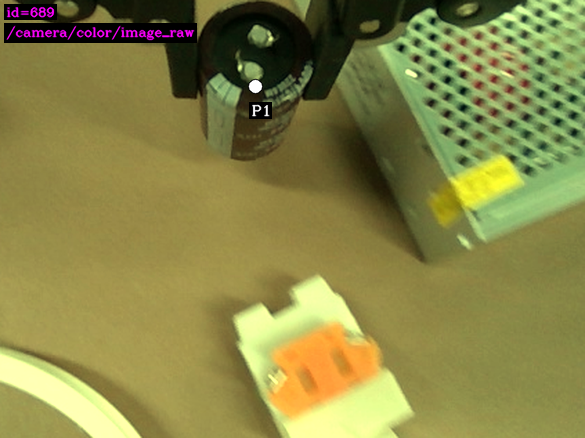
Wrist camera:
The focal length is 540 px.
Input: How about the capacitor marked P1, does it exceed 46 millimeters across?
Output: no
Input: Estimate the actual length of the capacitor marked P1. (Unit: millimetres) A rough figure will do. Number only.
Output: 46
